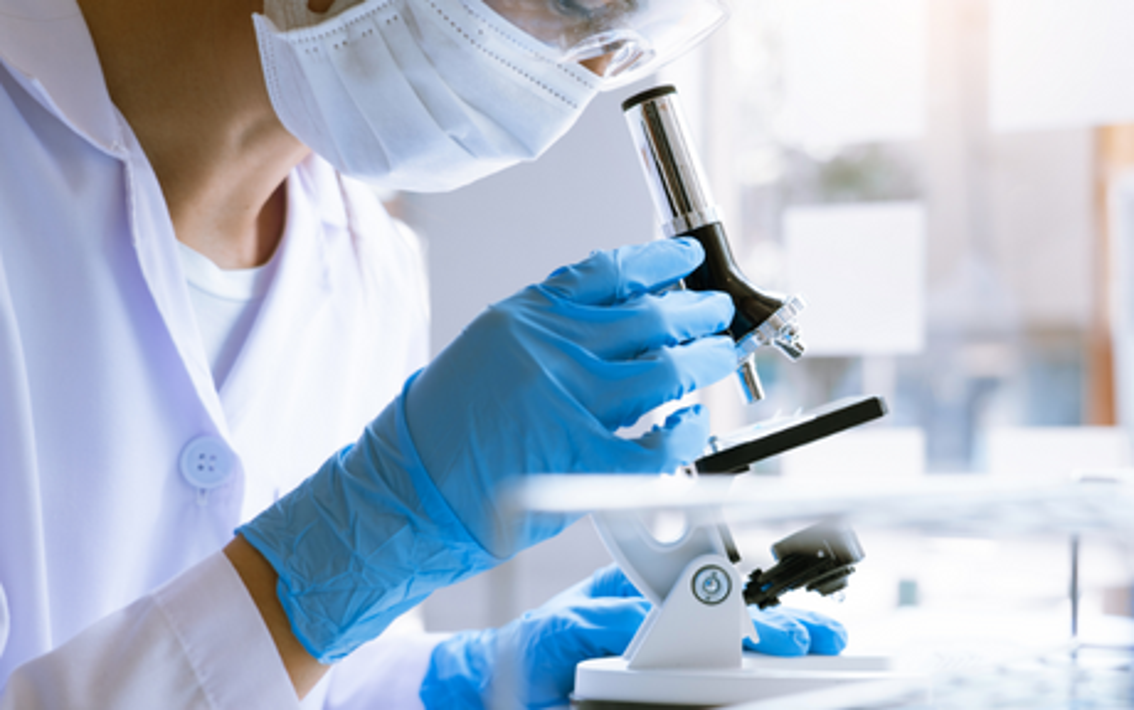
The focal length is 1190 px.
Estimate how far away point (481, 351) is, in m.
0.439
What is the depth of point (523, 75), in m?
0.510
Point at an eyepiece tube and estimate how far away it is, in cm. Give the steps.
Location: (708, 230)
Opposite edges: (637, 97), (762, 395)
Size in the image = sqrt((762 - 637)^2 + (395 - 97)^2) = 323 px
Real size ≈ 12.5 cm
Distance from the camera = focal length * real size / size in the image = 1190 * 12.5 / 323 = 46.1 cm
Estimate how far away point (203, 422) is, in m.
0.524
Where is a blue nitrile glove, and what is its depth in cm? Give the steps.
Location: (494, 442)
Opposite edges: (282, 600), (701, 255)
Size in the image = sqrt((701 - 282)^2 + (600 - 255)^2) = 543 px
Real size ≈ 20.0 cm
Distance from the camera = focal length * real size / size in the image = 1190 * 20.0 / 543 = 43.8 cm
